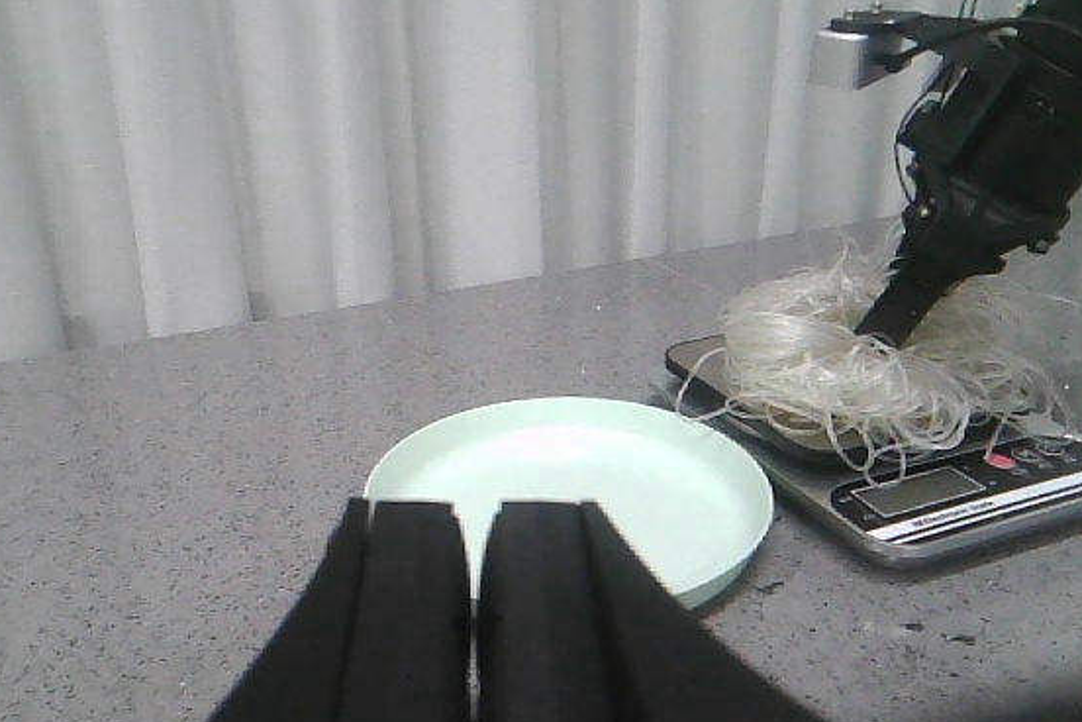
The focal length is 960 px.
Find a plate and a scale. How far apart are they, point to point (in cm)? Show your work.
Plate: pixel (687, 497), depth ≈ 45.2 cm
Scale: pixel (961, 501), depth ≈ 40.9 cm
Gap across the image ≈ 10.6 cm
Depth gap = 45.2 − 40.9 = 4.3 cm
Straight-line distance = √(gap across the image² + depth gap²) = √(10.6² + 4.3²) = 11.4 cm
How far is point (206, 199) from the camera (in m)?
0.704
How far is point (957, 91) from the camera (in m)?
0.398
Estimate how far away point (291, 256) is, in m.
0.762
